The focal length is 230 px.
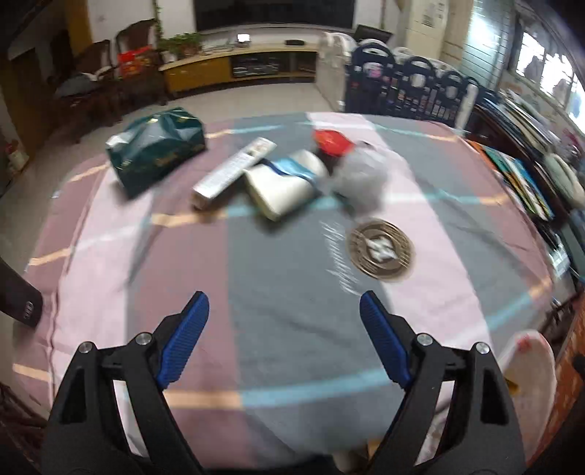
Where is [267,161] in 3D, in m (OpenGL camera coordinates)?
(-0.021, 0.094, -0.278)

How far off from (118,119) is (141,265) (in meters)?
2.361

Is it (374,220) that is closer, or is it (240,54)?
(374,220)

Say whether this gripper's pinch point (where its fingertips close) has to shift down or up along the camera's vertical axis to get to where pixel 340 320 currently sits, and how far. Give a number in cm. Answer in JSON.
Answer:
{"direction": "down", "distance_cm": 4.3}

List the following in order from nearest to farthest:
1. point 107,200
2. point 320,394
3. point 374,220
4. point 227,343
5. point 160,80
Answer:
point 320,394
point 227,343
point 374,220
point 107,200
point 160,80

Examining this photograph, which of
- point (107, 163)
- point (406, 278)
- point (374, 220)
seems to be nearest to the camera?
point (406, 278)

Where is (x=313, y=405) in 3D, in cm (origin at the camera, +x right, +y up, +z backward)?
(2.5, -14.1, -14.5)

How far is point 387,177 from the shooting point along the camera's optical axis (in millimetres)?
227

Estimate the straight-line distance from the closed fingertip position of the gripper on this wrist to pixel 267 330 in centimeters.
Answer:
7.5

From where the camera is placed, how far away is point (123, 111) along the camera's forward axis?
171.7 centimetres

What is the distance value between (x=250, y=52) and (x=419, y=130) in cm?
185.3

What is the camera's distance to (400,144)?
364mm

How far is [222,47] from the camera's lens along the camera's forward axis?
1.538 metres

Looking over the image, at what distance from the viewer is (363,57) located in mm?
993

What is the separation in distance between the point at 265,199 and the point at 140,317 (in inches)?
7.07

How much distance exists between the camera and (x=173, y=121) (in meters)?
0.283

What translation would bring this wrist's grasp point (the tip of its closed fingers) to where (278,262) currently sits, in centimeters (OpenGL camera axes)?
(-0.4, 0.7, -9.4)

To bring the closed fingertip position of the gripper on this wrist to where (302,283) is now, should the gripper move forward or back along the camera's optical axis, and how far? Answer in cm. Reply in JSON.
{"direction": "forward", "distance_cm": 8.1}

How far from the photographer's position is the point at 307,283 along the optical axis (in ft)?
0.694

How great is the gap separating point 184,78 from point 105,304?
2.142 m

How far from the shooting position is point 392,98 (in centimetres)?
123.2

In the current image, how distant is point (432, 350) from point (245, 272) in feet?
0.598

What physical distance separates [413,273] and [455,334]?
8.8 centimetres

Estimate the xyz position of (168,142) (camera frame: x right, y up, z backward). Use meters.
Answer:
(-0.167, 0.134, -0.275)

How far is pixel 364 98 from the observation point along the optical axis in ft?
4.123

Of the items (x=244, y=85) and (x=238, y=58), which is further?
(x=244, y=85)

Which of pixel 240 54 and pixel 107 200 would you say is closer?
pixel 107 200
